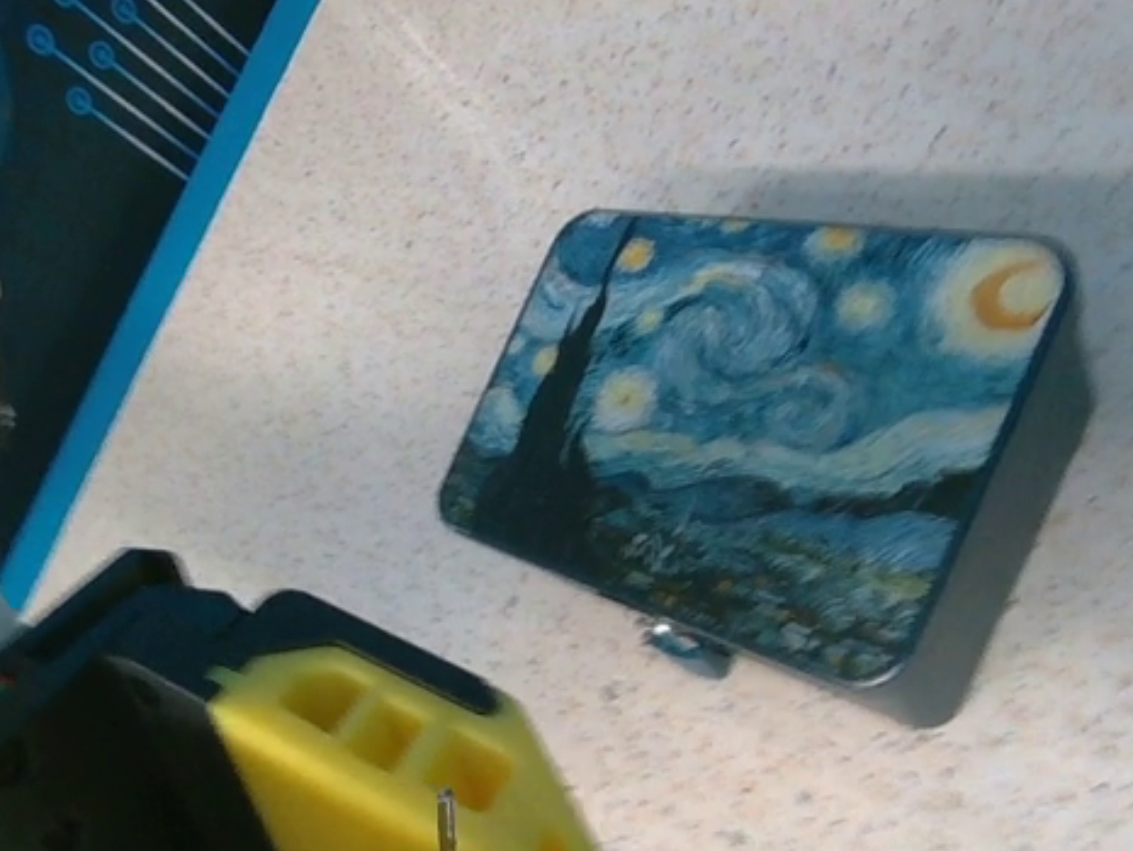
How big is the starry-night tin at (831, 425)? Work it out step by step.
Real size ~ 18.3 cm
Edge pixels: (531, 292), (1042, 519)
Size in pixels = sqrt((1042 - 531)**2 + (519 - 292)**2) = 559 px
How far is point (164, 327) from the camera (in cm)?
67.6
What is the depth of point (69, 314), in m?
0.715
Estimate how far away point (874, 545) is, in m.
0.248
